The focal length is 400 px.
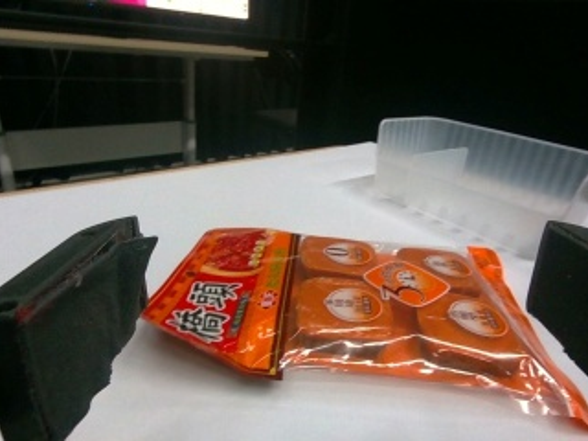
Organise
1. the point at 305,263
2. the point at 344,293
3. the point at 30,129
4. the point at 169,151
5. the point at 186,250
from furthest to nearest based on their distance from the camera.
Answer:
1. the point at 169,151
2. the point at 30,129
3. the point at 186,250
4. the point at 305,263
5. the point at 344,293

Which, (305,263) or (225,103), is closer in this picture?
(305,263)

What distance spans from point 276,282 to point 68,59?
1748 millimetres

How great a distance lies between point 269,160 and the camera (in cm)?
61.9

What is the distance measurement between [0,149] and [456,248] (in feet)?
5.43

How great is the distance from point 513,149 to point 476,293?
0.30 metres

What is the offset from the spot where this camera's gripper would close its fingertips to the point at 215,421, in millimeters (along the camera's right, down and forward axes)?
(-50, 91, 82)

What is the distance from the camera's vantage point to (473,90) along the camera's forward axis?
1.15 metres

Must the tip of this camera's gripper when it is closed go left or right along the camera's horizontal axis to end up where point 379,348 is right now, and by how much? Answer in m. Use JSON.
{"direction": "right", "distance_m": 0.038}

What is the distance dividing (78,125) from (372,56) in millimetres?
1308

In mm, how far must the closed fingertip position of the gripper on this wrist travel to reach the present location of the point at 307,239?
223

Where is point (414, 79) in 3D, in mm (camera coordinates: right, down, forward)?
(403, -470, 1326)

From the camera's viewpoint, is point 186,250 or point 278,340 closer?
point 278,340

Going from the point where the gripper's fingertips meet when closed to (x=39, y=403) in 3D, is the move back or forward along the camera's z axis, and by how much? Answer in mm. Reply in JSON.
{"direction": "back", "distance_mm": 53}

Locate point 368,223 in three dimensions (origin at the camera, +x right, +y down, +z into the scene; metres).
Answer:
(0.081, 0.003, 0.434)

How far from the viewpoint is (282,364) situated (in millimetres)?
215

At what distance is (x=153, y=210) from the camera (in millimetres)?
412

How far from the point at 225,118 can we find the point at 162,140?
801mm

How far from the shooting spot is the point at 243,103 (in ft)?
8.74

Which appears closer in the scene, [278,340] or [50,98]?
[278,340]

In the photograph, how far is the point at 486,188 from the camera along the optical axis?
0.53m

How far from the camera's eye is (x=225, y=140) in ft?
8.80

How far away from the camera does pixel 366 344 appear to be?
22.8 cm

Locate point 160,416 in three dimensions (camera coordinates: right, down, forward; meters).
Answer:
(-0.065, 0.096, 0.196)

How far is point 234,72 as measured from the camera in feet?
8.34

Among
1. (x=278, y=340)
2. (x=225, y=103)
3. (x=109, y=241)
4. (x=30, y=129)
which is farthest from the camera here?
(x=225, y=103)

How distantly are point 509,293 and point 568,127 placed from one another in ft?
2.58
